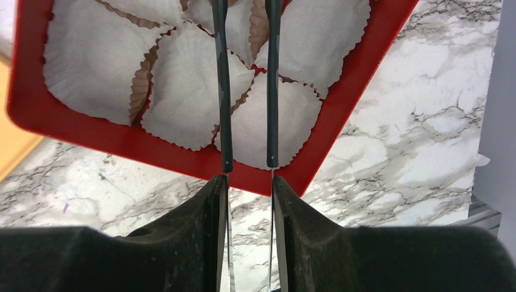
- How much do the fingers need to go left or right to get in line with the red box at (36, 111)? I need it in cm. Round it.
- left 13 cm
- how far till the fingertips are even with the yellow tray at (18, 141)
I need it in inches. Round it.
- about 2 in
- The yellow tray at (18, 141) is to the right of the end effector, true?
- no
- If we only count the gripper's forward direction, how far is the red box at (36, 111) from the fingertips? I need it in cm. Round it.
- about 4 cm
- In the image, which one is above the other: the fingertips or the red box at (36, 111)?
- the red box at (36, 111)
